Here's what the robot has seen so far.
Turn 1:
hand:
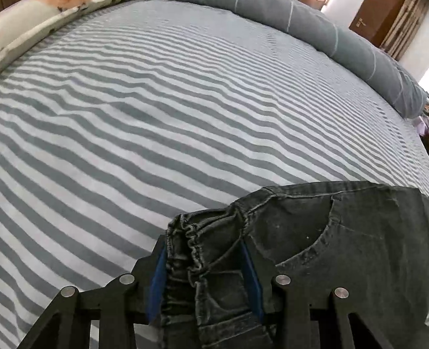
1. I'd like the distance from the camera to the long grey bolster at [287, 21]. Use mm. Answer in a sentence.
It's about 523 mm away.
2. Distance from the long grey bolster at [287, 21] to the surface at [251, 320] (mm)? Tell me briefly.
Somewhere around 786 mm.
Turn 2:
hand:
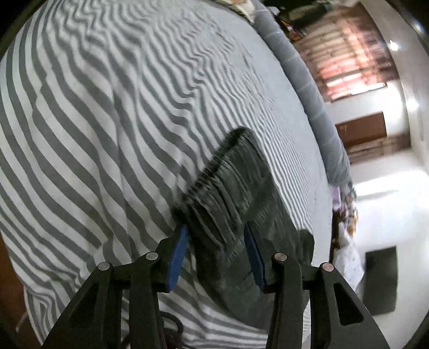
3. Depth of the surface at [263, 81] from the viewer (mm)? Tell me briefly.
334 mm.
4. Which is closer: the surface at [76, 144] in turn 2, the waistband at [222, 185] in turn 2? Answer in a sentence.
The surface at [76, 144] in turn 2 is closest.
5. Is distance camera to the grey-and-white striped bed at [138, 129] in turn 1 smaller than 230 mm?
yes
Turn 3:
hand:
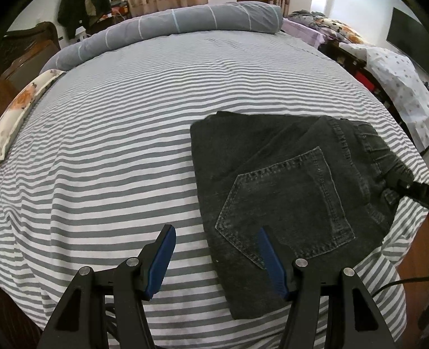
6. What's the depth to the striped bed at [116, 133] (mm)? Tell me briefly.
246 mm or so.
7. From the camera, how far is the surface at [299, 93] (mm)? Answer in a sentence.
I'd estimate 322 mm.
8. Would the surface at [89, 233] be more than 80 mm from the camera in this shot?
yes
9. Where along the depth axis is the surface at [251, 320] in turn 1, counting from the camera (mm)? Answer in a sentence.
That's 96 mm.
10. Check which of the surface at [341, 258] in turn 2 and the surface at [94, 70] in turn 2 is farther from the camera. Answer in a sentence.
The surface at [341, 258] in turn 2 is more distant.
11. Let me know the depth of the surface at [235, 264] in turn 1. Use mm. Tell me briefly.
114 mm, roughly.
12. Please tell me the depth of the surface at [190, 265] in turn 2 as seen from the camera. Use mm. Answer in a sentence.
The camera is 115 mm from the surface at [190, 265] in turn 2.
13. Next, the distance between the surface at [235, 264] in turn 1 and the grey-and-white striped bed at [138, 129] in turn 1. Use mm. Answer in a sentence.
They're about 128 mm apart.
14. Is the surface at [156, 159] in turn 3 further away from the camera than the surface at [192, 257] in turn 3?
yes
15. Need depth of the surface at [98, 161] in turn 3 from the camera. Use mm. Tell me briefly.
Somewhere near 217 mm.
